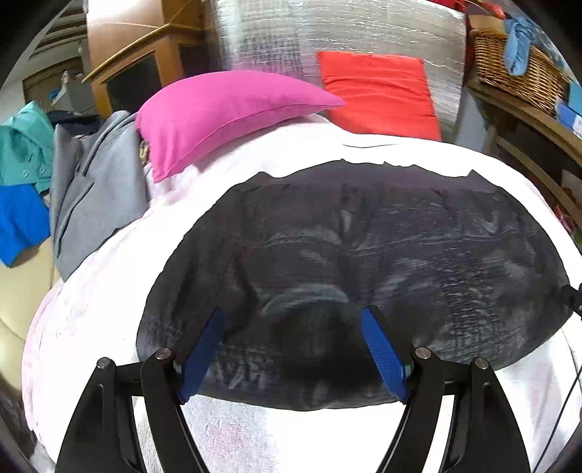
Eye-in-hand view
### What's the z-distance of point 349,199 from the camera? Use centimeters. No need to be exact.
24 cm from the camera.

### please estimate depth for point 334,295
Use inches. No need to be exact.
Around 7 in.

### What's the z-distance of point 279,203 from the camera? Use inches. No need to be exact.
10 in or so.

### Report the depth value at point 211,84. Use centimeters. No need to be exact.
The depth is 31 cm.

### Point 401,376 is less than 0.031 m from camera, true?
no

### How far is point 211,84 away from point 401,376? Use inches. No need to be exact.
Around 18 in, point to point.

